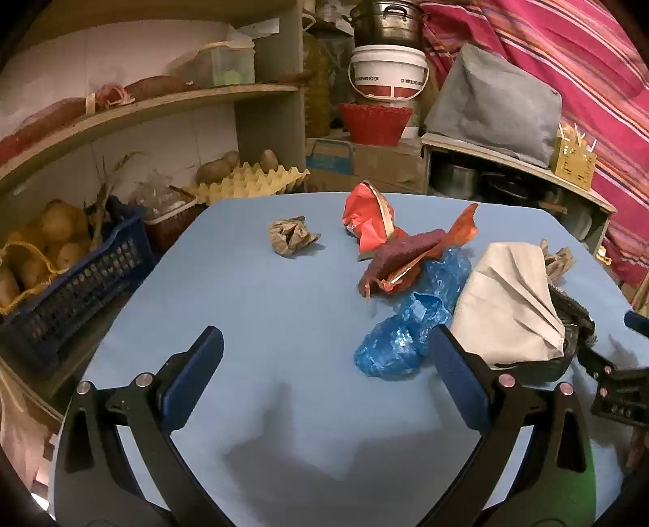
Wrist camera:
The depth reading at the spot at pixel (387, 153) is 24.5 inches.
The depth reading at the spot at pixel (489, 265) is 5.4 inches.
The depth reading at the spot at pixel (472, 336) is 5.0 inches.
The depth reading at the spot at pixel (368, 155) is 25.6 inches.
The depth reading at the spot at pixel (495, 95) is 20.9 inches.
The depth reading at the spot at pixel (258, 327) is 8.1 inches.
